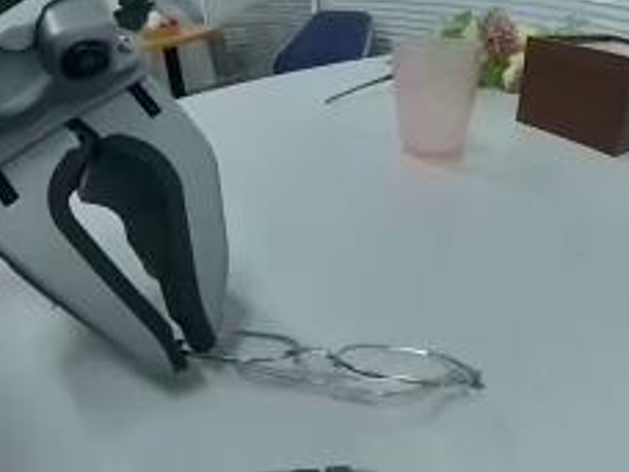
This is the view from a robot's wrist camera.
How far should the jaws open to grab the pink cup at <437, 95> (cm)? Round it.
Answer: 7 cm
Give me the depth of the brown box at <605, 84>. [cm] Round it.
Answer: 33 cm
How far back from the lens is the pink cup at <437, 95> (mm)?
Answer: 328 mm
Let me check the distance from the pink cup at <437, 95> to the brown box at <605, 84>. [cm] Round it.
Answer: 17 cm
